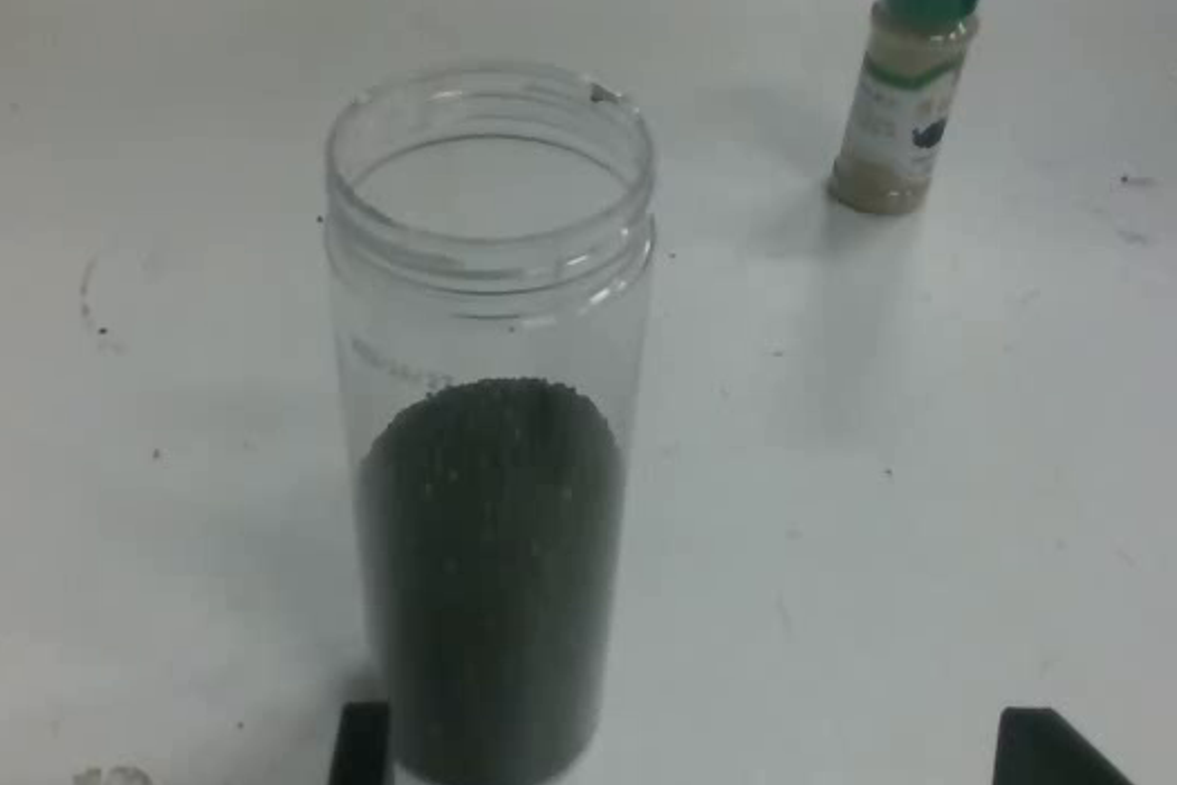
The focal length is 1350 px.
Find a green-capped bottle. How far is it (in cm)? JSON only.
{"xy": [913, 81], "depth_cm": 49.9}
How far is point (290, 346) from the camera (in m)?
0.489
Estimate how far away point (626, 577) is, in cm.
41.2
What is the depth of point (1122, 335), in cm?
48.7
